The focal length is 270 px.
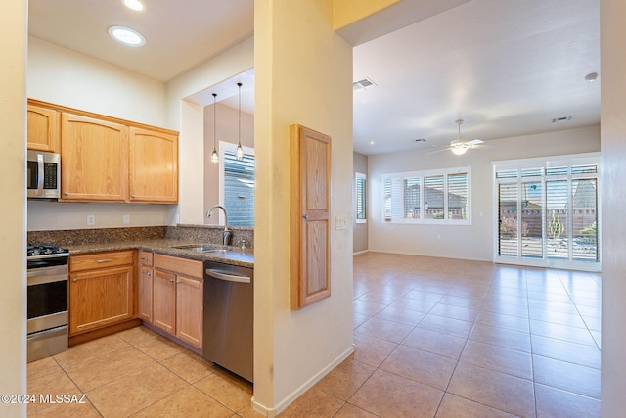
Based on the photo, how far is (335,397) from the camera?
6.15 feet

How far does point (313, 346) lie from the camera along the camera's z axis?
2.01 metres

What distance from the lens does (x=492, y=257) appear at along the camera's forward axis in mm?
6785

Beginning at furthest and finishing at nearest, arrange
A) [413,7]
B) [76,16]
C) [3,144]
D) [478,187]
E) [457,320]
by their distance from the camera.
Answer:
[478,187] → [457,320] → [76,16] → [413,7] → [3,144]

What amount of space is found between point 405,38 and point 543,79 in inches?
88.7

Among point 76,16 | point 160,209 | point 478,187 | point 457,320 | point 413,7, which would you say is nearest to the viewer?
point 413,7

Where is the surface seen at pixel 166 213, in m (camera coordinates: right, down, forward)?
(-2.05, 0.07, 3.83)

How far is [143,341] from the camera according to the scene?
271 cm

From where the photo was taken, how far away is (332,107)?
2.23 metres

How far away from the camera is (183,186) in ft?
12.0

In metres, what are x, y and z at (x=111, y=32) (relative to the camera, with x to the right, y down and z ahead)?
(-1.99, -1.75, 2.71)

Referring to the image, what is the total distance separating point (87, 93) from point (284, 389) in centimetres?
373

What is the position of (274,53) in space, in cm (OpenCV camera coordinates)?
(-24, -98, 173)

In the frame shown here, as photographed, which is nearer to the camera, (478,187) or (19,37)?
(19,37)

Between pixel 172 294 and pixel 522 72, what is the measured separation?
4801 millimetres

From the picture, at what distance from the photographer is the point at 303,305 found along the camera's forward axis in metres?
1.82

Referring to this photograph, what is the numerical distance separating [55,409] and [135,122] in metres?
2.82

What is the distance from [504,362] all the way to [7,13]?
11.6 ft

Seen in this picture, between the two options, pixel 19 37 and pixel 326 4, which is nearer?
pixel 19 37

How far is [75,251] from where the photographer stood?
257 cm

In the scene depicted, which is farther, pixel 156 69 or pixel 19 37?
pixel 156 69

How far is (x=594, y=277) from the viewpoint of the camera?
527cm

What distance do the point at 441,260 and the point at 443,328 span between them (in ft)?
14.4
